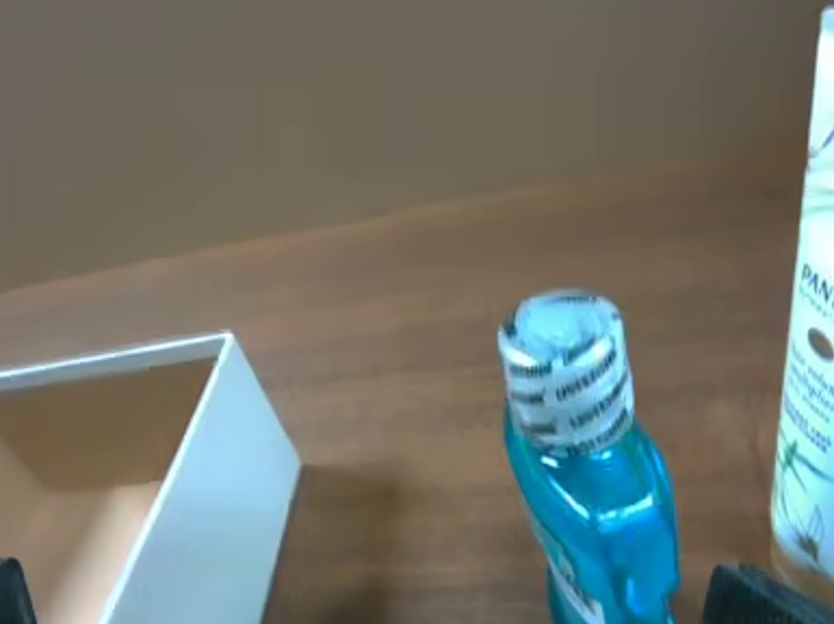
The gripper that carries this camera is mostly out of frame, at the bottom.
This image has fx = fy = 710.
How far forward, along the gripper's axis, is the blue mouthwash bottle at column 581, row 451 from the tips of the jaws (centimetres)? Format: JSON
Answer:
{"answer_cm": 8.3}
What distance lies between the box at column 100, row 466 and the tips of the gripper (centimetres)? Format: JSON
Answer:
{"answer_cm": 38.3}
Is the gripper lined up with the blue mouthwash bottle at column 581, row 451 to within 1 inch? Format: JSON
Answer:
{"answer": false}
